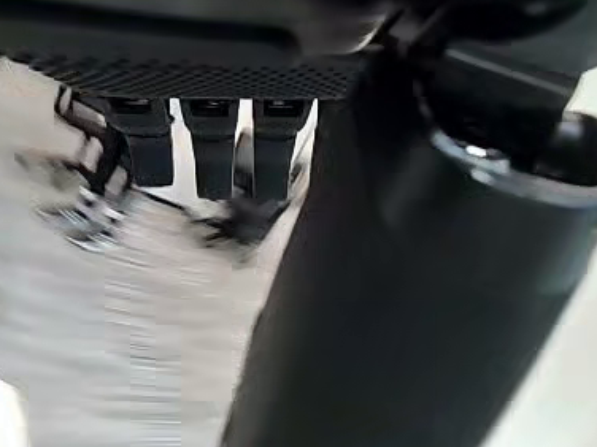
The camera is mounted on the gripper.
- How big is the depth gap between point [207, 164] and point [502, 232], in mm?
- Around 89 mm.
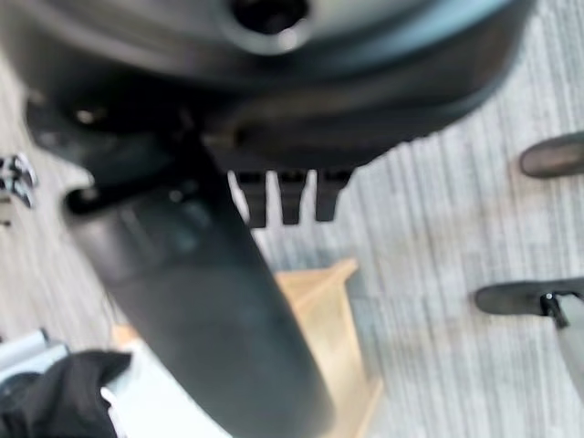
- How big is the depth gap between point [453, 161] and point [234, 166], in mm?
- Around 402 mm.
